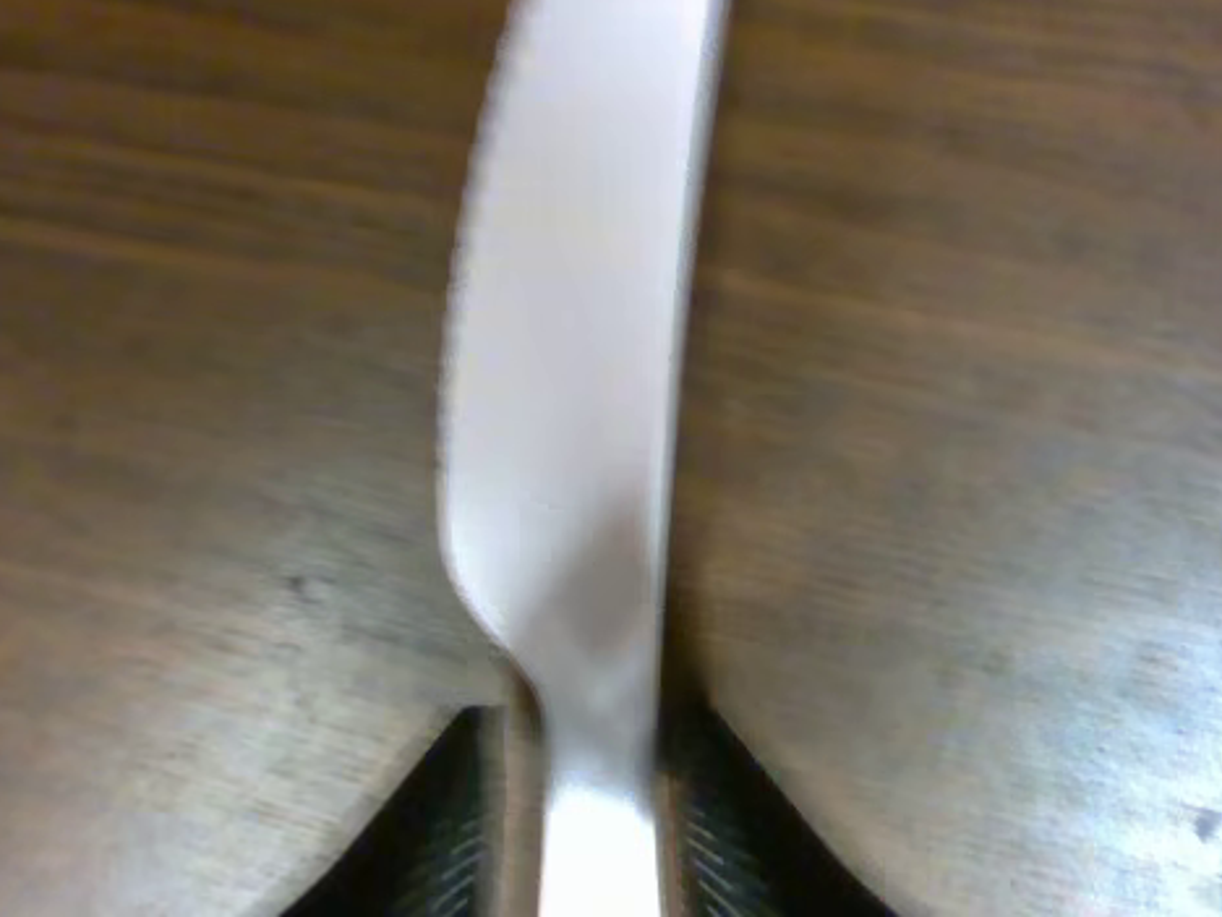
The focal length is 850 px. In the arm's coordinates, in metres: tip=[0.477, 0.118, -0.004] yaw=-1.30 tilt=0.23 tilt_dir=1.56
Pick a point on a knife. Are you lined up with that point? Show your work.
Knife: at (573, 369)
Where the gripper would land: (592, 739)
Gap right in the picture: about -0.002 m
Gap up in the picture: about 0.044 m
Picture right, in the arm's axes = (cos(yaw), sin(yaw)) = (cos(-1.30), sin(-1.30)) = (0.267, -0.964)
Picture up, in the arm's axes = (-sin(yaw), cos(yaw)) = (0.964, 0.267)
Move = gap right * picture right + gap up * picture up = -0.002 * (0.267, -0.964) + 0.044 * (0.964, 0.267) = (0.042, 0.014) m
New position = tip + move = (0.477, 0.118) + (0.042, 0.014) = (0.519, 0.132) m
Distance to move = sqrt(0.042^2 + 0.014^2) = 0.044 m
Lined up (within 0.02 m)? 0.044 >= 0.02, so no
